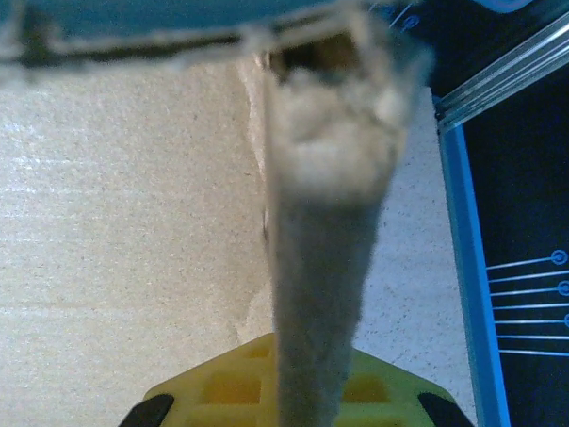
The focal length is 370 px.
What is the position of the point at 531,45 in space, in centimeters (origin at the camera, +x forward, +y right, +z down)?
(45.7, 31.1, -21.1)

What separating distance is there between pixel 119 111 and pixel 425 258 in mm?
378

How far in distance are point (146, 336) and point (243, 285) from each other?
7.8 cm

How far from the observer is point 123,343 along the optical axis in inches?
10.29

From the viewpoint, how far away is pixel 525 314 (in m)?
0.46

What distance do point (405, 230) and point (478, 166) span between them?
188 millimetres

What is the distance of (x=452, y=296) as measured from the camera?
0.46 metres

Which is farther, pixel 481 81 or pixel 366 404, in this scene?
pixel 481 81

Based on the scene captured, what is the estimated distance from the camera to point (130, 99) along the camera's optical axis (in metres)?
0.26

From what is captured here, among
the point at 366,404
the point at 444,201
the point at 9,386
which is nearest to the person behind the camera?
the point at 366,404

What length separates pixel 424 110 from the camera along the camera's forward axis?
53.9 centimetres

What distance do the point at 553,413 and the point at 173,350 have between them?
43.7cm

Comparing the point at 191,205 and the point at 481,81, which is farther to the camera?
the point at 481,81

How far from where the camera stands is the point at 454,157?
561 millimetres

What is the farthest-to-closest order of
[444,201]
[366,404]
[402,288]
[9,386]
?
1. [444,201]
2. [402,288]
3. [9,386]
4. [366,404]

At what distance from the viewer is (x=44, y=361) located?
0.831 feet

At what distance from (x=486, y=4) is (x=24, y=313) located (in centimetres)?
53.6

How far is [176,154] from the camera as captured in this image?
0.27m

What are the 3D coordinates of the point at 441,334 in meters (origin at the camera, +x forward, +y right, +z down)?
(0.438, 0.189, 0.146)

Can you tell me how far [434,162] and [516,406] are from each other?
1.084 ft

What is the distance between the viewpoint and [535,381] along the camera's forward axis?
0.43 metres

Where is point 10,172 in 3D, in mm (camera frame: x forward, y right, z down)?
(254, -189, -28)

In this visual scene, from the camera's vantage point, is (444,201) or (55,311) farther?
(444,201)
